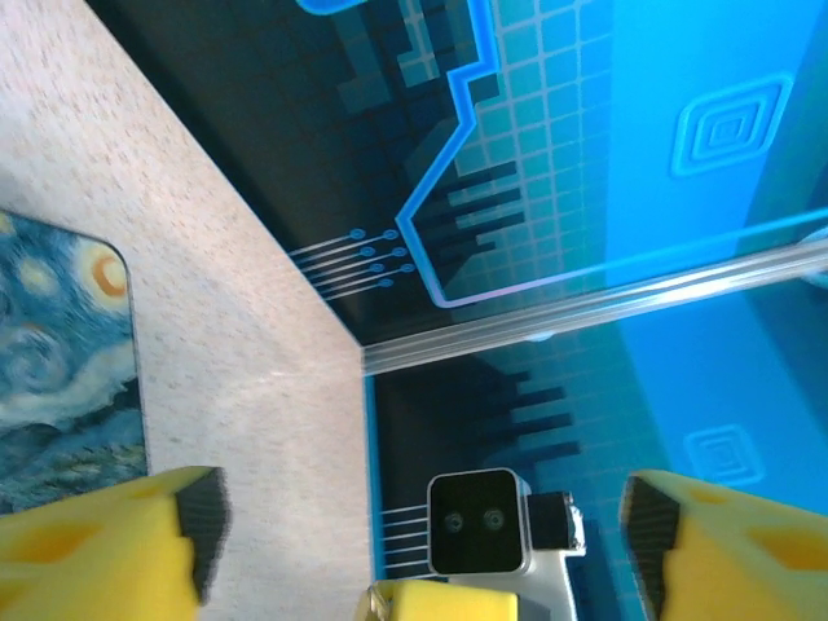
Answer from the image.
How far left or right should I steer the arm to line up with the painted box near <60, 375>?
left by 14.1 centimetres
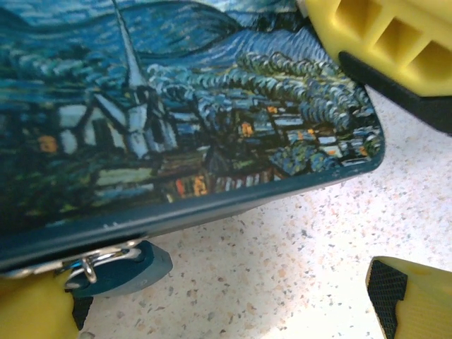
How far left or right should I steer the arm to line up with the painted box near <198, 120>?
left by 0.6 centimetres
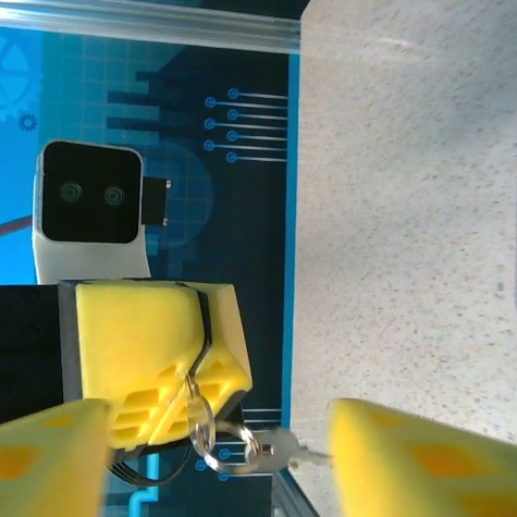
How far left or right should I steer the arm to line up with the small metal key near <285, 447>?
right by 1.7 centimetres
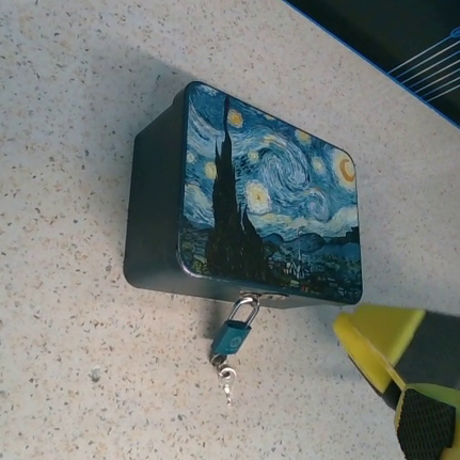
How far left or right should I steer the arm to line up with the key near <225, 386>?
right by 2.9 centimetres
